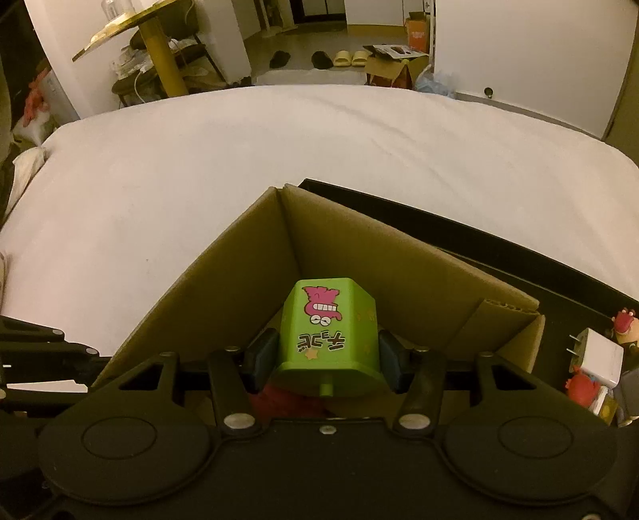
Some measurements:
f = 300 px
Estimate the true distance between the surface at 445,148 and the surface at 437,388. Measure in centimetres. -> Approximately 34.2 centimetres.
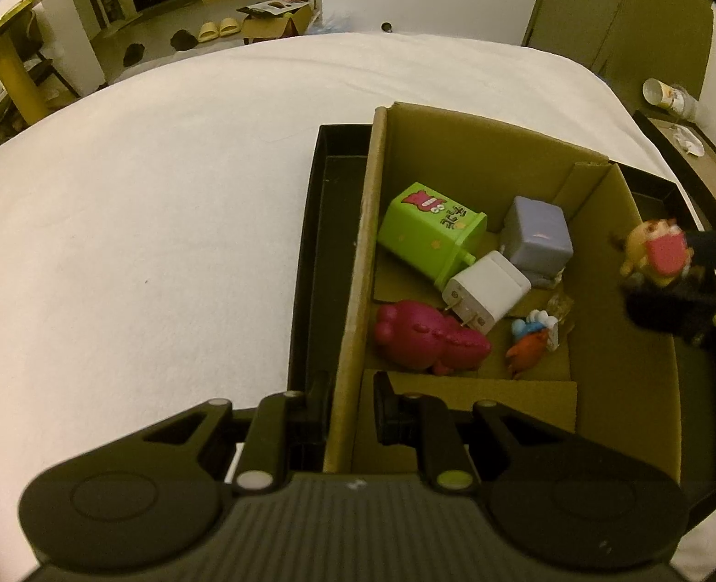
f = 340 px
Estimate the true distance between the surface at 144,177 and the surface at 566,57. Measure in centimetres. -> Approximately 150.8 centimetres.
